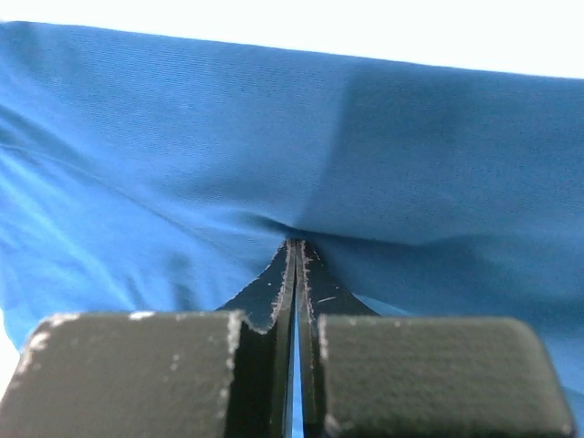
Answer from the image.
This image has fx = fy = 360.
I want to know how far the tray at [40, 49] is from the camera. not in this picture
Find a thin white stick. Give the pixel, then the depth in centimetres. no thin white stick visible
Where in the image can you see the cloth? [182, 155]
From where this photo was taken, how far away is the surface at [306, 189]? 18.7 cm
